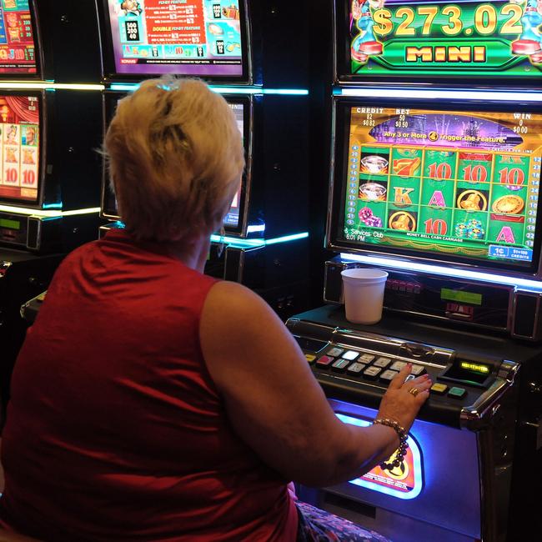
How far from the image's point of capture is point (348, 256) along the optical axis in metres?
2.43

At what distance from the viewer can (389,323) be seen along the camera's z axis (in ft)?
7.52

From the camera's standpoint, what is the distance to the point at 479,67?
2.05m

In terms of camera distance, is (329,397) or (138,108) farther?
(329,397)

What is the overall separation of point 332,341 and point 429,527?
0.58 meters

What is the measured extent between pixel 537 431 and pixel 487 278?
45cm

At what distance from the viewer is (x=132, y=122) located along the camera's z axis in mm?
1350

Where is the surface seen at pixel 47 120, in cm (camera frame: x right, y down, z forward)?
(-95, -64, 327)

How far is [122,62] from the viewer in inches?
116

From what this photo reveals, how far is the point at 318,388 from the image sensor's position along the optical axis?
1.37 meters

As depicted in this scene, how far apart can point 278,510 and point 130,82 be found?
6.43 feet

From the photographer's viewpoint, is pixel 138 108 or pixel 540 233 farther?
pixel 540 233

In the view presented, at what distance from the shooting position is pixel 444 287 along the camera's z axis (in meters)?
2.20

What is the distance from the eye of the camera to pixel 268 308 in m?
1.31

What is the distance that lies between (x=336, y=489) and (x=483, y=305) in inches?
27.9

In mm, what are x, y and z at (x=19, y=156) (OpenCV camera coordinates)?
(-1108, -505, 3408)

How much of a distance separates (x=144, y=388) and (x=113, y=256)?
0.27 metres

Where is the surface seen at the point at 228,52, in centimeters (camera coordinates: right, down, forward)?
(-15, -74, 261)

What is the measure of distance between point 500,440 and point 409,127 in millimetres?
903

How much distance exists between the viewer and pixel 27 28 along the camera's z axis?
3.27 m

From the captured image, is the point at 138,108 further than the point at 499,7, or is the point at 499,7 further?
the point at 499,7
